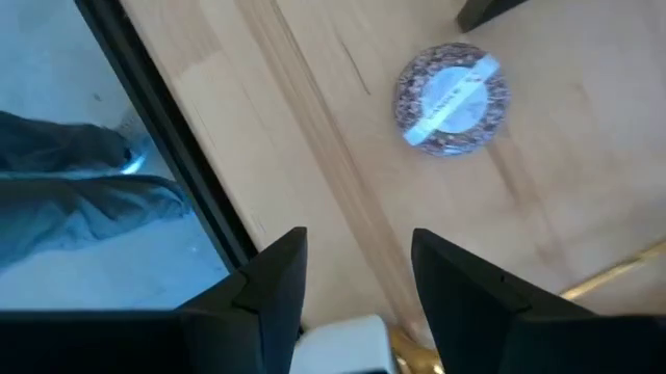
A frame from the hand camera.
- the squat glittery mauve round located at (452, 99) depth (from camera): 17.5cm
- pixel (540, 28) depth (from camera): 19.6cm
- pixel (630, 17) / pixel (176, 175) distance: 29.9cm
- sensor-to-pixel (600, 197) distance: 20.9cm
- real distance pixel (540, 28) to the squat glittery mauve round located at (452, 99): 7.9cm
- pixel (630, 17) camera depth: 18.9cm
- pixel (176, 175) distance from lens: 24.4cm
- distance from camera to pixel (561, 180): 21.0cm
